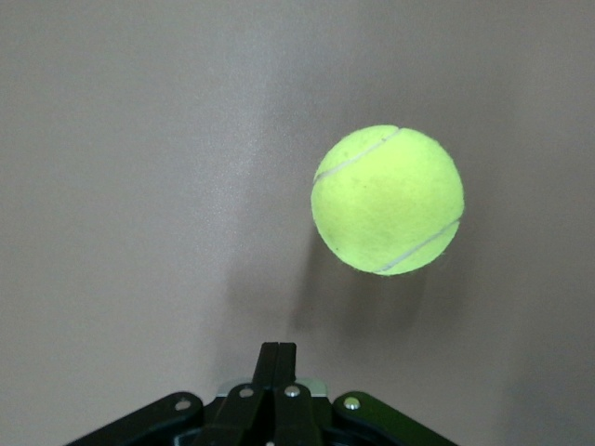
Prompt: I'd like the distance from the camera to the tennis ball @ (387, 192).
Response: 14.3cm

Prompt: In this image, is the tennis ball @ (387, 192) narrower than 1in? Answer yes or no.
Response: No

